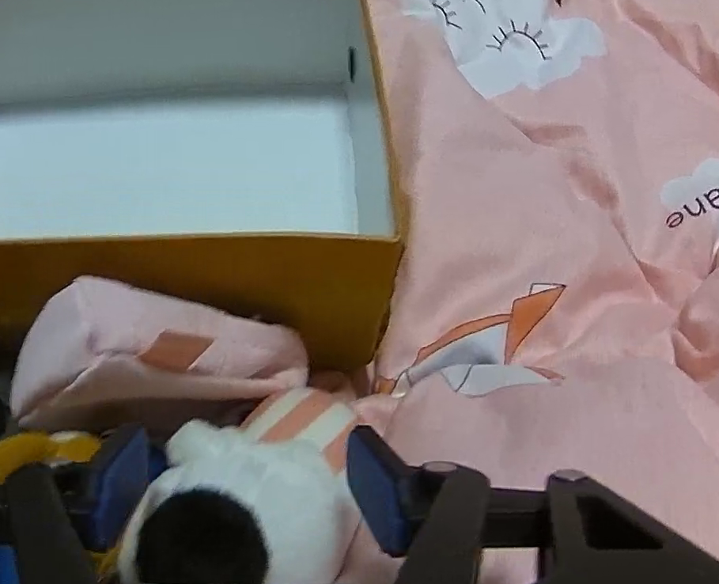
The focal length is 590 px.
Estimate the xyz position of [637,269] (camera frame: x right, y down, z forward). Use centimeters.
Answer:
(17.1, -1.4, 33.2)

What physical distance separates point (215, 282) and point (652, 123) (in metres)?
0.365

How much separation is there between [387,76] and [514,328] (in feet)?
0.645

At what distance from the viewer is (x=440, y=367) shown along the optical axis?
0.908ft

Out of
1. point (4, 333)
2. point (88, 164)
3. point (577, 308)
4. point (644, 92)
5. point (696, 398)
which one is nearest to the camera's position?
point (696, 398)

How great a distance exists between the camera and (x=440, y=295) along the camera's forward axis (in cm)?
29.8

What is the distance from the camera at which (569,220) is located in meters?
0.327

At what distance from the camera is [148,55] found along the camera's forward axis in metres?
0.359

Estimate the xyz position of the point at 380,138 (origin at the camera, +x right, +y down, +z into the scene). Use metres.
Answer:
(0.010, -0.064, 0.242)

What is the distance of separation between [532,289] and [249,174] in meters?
0.184

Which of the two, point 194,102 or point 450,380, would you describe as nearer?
point 450,380

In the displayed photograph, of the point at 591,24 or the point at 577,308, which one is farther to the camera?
the point at 591,24

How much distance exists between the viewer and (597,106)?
394mm

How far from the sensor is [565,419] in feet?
0.649

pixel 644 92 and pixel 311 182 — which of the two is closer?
pixel 311 182

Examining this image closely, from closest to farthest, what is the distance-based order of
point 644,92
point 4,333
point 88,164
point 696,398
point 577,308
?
1. point 696,398
2. point 4,333
3. point 577,308
4. point 88,164
5. point 644,92

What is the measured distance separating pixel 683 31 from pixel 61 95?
1.850ft

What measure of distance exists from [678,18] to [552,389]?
486 millimetres

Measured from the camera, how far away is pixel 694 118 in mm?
417

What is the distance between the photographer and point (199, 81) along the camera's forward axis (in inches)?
15.17

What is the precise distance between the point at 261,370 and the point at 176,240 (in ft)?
0.199

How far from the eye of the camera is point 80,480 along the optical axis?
0.088 meters

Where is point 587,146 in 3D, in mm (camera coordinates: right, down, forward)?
(158, -97, 373)
